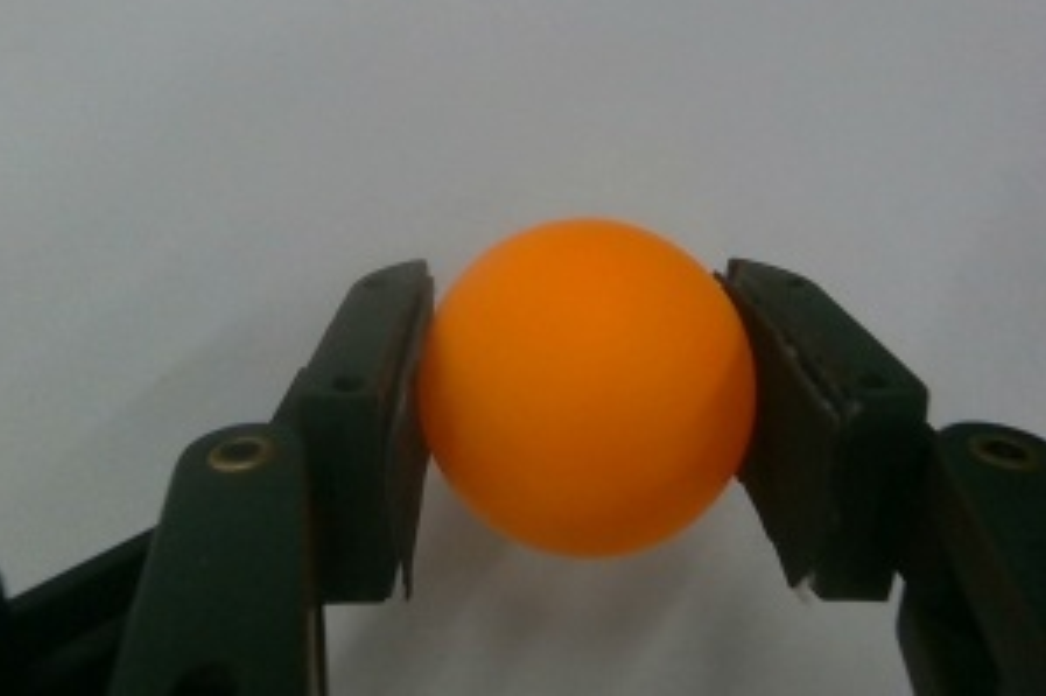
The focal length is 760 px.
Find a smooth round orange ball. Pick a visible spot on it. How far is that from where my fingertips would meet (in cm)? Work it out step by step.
Where the fingertips would meet: at (569, 327), depth ~ 11.4 cm
Smooth round orange ball: at (589, 372), depth ~ 7.6 cm
Ahead = object depth - fingertip depth = 7.6 - 11.4 = -3.8 cm
Right of the fingertips ~ -0.1 cm
Down from the fingertips ~ 0.2 cm
Distance = sqrt(ahead**2 + right**2 + down**2) = sqrt((-3.8)**2 + (-0.1)**2 + 0.2**2) = 3.8 cm
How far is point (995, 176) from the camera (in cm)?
17.9
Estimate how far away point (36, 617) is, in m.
0.061
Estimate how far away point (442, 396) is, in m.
0.083
